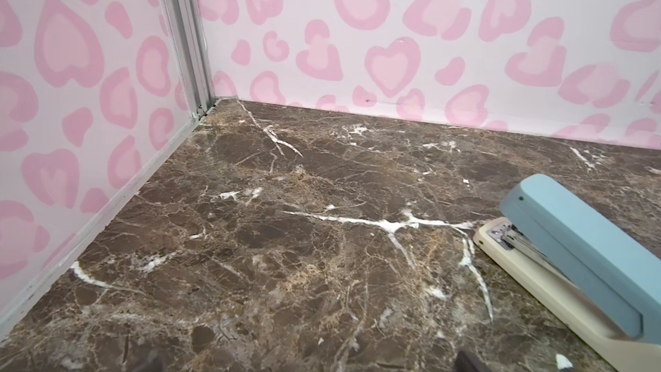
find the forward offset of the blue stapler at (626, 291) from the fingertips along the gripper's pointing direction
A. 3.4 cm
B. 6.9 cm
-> B
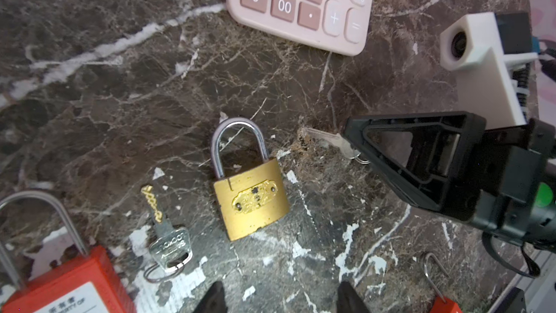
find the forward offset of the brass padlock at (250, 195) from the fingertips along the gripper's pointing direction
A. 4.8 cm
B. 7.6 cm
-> B
